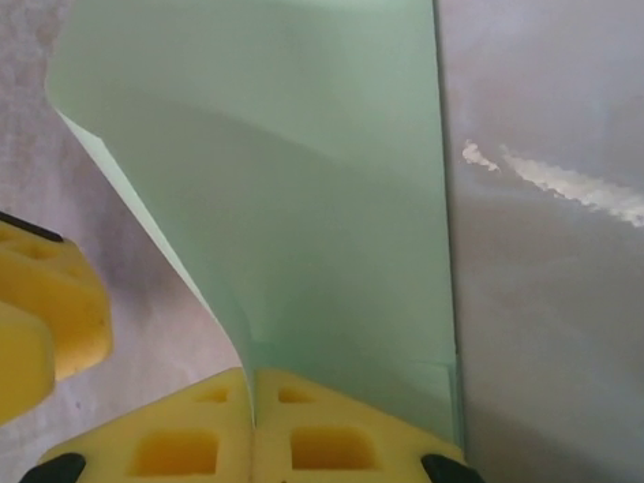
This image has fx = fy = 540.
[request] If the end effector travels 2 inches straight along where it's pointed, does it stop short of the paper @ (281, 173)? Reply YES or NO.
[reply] NO
